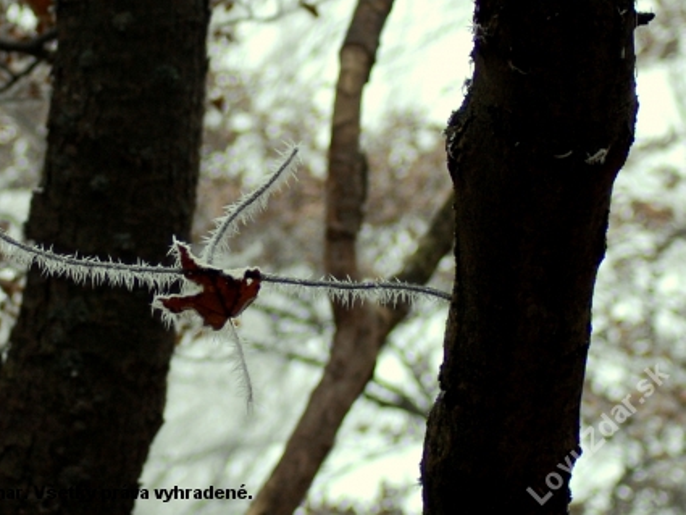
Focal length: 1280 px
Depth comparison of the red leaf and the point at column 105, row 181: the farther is the point at column 105, row 181.
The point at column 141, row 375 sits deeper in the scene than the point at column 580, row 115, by 28.8 cm.
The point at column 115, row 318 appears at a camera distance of 90.4 cm.
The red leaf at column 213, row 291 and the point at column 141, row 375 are 26.9 cm apart.
